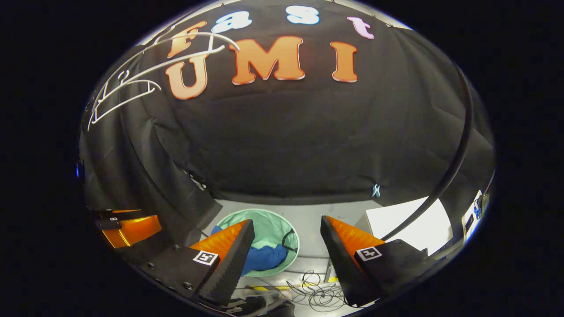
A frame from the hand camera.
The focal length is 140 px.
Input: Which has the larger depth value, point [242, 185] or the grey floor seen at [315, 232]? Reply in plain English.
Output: Of the two, point [242, 185] and the grey floor seen at [315, 232], the farther is point [242, 185].
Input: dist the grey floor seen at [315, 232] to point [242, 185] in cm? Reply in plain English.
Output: The distance separating the grey floor seen at [315, 232] and point [242, 185] is roughly 71.9 cm.
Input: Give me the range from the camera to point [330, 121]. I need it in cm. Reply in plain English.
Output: The range from the camera to point [330, 121] is 72.0 cm.
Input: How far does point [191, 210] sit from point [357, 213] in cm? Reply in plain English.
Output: Going straight from point [357, 213] to point [191, 210] covers 148.4 cm.
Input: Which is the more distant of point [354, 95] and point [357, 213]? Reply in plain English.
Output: Of point [354, 95] and point [357, 213], the more remote from the camera is point [357, 213].
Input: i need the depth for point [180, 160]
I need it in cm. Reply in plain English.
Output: The depth at point [180, 160] is 90.4 cm.
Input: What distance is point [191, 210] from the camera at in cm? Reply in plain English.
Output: Point [191, 210] sits 104.1 cm from the camera.
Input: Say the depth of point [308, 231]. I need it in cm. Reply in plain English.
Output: Seen from the camera, point [308, 231] lies at a depth of 92.5 cm.
